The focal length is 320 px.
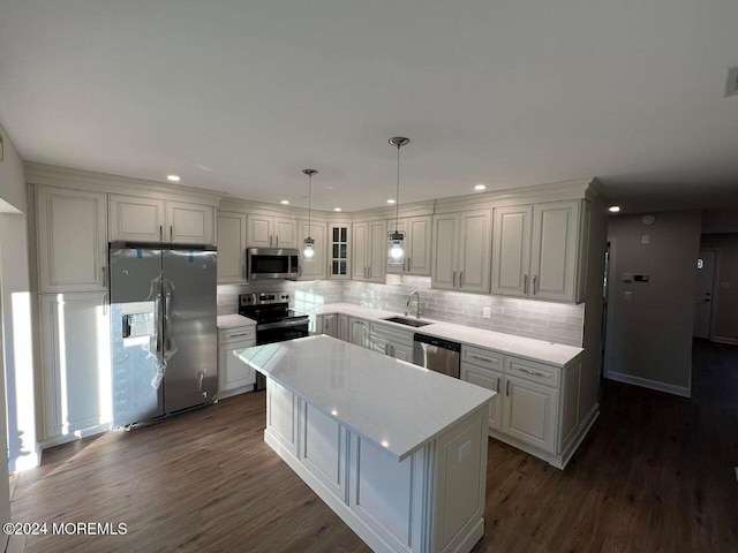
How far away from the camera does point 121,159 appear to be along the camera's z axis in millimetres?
2500

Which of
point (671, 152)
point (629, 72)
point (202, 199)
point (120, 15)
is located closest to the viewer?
point (120, 15)

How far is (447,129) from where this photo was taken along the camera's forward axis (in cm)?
179

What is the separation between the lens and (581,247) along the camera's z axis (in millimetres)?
2863

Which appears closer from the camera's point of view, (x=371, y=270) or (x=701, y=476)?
(x=701, y=476)

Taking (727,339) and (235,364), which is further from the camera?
(727,339)

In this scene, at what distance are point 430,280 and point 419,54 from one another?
10.6 feet

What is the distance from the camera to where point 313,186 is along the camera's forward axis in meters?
3.30

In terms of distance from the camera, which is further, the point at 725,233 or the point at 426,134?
the point at 725,233

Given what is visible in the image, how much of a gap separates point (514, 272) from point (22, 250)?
13.9 feet

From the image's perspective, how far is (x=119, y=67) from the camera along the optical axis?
1271 mm

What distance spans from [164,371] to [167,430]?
0.57m

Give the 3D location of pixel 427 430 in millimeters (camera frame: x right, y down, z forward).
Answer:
(275, 727, 1529)

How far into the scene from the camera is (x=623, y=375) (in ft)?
15.3

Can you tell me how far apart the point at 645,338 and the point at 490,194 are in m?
3.24

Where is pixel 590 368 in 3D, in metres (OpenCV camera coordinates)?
(2.32, 0.96, 3.38)

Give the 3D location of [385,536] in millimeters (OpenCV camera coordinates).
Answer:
(97, 1506, 1877)

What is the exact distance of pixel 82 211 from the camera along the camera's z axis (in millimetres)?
2896

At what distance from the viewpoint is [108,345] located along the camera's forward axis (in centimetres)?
307

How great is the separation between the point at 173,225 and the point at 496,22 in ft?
11.4

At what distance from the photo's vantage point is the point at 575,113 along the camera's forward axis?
1.56 metres

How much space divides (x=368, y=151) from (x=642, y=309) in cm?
462

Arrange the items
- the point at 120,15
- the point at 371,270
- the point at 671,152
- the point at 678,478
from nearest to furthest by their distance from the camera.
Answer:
1. the point at 120,15
2. the point at 671,152
3. the point at 678,478
4. the point at 371,270
